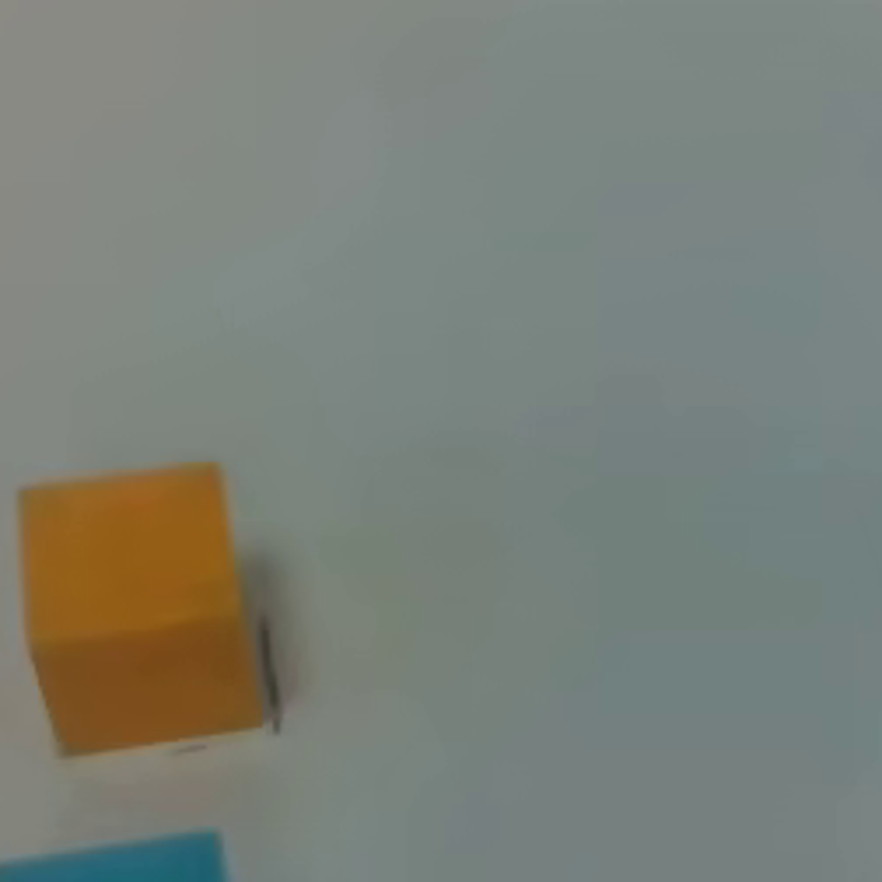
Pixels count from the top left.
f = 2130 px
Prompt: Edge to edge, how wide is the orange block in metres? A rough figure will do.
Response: 0.04 m

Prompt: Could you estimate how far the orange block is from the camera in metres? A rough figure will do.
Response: 0.41 m

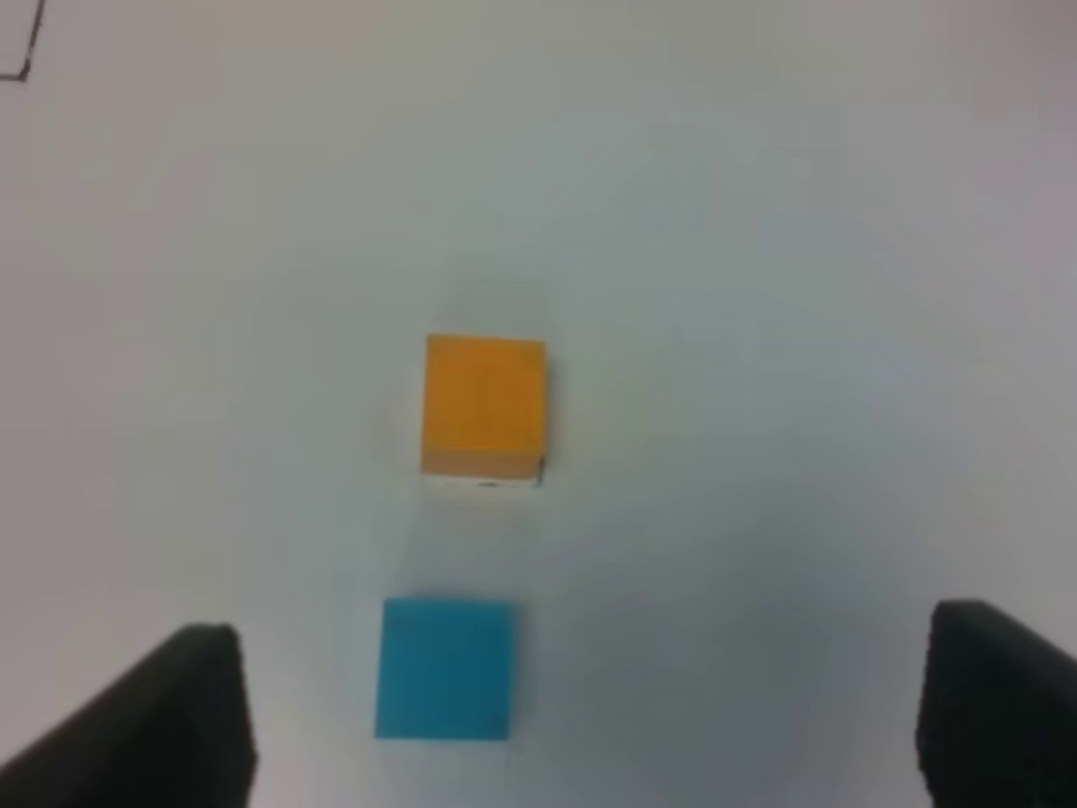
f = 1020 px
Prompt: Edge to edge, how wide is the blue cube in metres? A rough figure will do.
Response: 0.04 m

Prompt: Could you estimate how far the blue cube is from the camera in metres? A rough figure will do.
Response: 0.32 m

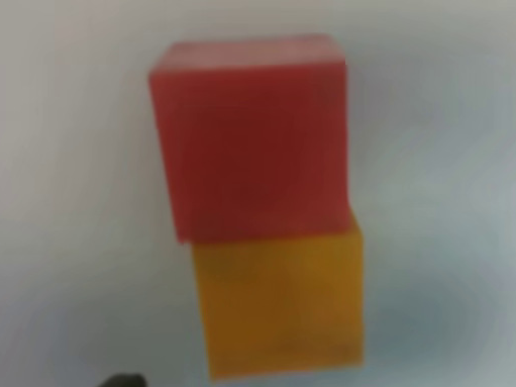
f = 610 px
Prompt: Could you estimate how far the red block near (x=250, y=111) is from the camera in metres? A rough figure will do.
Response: 0.13 m

